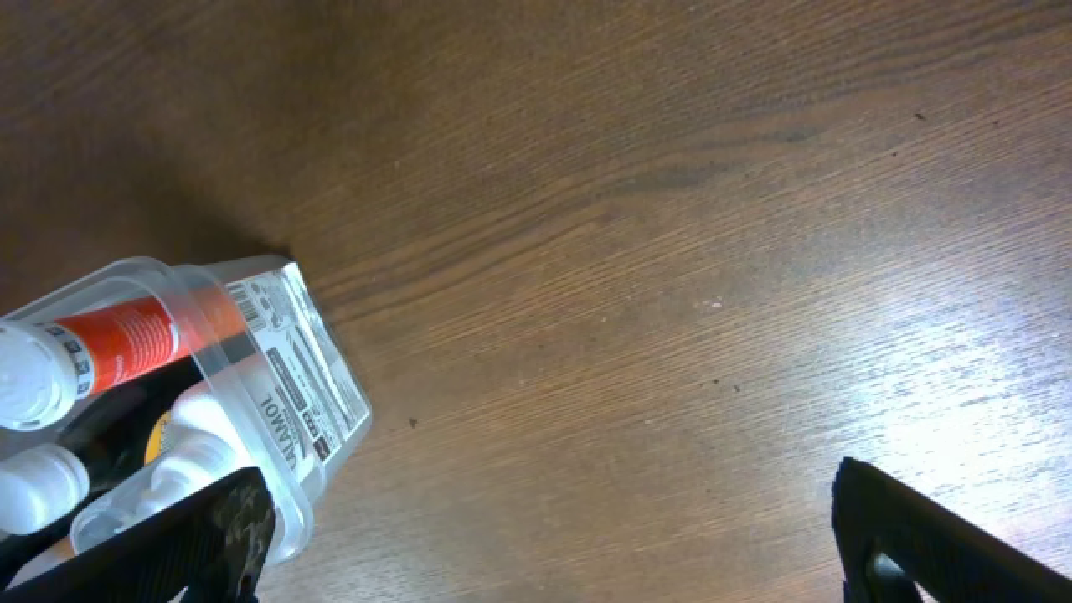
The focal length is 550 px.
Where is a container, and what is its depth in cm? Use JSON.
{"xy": [255, 285], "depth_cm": 25.3}
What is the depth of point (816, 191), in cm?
25.2
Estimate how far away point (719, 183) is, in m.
0.257
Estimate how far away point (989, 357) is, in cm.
25.9
